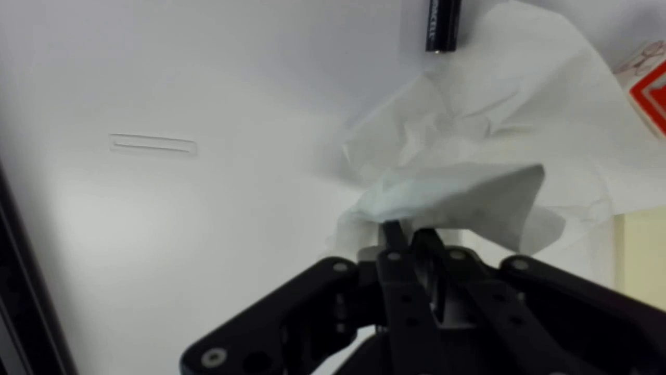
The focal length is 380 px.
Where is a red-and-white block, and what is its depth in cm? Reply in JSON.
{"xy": [650, 88], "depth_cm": 15.0}
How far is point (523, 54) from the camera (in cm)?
16.9
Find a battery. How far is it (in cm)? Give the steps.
Pixel: (443, 26)
Edges: (427, 24), (458, 27)
Size in the image = √((458 − 427)² + (27 − 24)²) = 31 px
Physical size ≈ 1.4 cm
Depth = focal length × physical size ÷ size in the image = 380 × 1.4 ÷ 31 = 17.2 cm
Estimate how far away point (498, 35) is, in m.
0.177
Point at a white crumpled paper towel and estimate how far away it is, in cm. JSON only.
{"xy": [446, 195], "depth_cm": 14.2}
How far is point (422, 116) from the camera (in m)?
0.186
